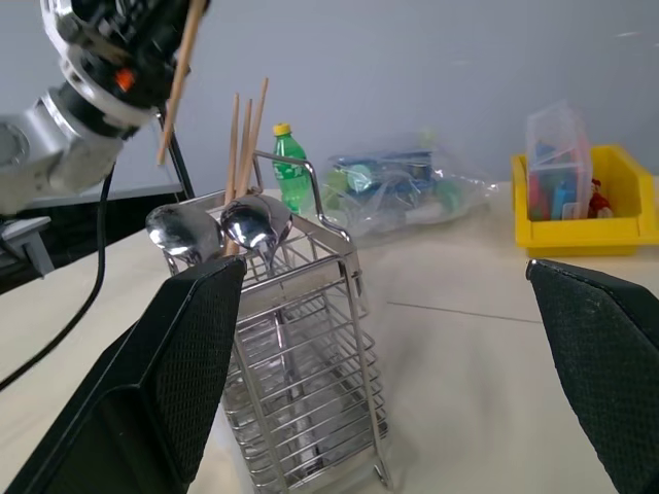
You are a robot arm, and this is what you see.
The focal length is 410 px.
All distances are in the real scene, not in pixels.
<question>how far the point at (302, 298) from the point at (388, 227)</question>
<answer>357 mm</answer>
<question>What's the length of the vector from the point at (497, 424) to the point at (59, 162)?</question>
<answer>341 mm</answer>
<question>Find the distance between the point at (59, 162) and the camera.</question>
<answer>282 mm</answer>
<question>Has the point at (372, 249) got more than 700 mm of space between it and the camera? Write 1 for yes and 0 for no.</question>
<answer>0</answer>
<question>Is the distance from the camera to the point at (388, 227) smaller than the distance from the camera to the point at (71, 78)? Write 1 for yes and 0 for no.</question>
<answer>0</answer>
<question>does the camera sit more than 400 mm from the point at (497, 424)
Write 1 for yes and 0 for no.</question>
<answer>0</answer>
